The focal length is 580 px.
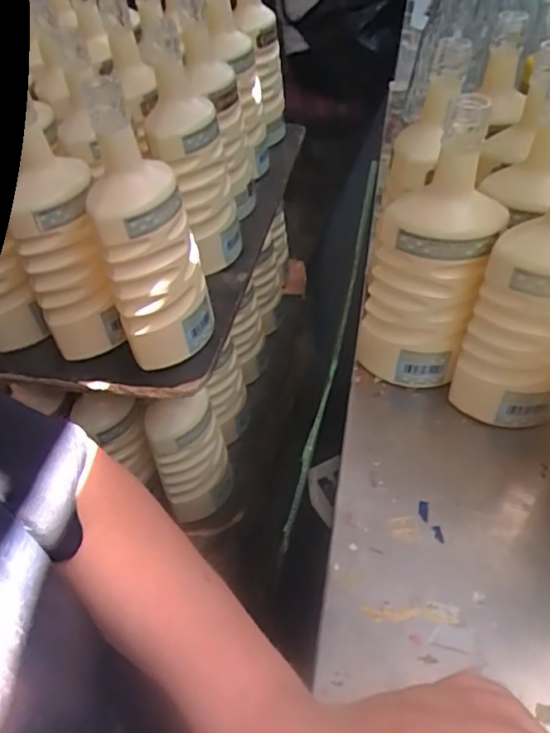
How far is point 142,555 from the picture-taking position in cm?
33.4

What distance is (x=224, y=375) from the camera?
0.739 m

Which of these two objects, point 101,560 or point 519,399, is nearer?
point 101,560

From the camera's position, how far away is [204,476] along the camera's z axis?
685mm

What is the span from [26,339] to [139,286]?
17.2cm

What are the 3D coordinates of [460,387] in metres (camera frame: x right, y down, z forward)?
(0.165, 0.019, 0.519)

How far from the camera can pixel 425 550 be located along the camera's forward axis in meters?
0.445

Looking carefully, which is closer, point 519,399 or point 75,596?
point 75,596

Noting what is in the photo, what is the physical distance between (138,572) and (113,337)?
299 mm

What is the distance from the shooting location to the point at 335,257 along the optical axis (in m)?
1.562

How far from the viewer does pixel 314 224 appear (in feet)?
5.145

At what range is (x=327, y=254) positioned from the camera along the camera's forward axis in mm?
1574

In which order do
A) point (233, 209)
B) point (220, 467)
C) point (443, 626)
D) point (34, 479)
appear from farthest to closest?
point (220, 467), point (233, 209), point (443, 626), point (34, 479)

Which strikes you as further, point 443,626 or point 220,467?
point 220,467

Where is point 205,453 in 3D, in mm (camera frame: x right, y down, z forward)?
(-80, 101, 675)

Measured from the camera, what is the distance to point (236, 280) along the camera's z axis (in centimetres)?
64.8

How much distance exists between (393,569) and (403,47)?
0.967 m

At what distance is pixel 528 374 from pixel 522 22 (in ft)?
0.996

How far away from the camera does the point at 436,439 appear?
1.712ft

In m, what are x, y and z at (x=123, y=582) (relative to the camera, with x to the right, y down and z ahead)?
(-0.085, 0.121, 0.327)

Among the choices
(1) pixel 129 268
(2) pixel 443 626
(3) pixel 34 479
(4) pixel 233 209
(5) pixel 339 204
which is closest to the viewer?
(3) pixel 34 479

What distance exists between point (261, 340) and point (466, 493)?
0.479 m

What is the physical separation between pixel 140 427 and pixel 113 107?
1.266 ft
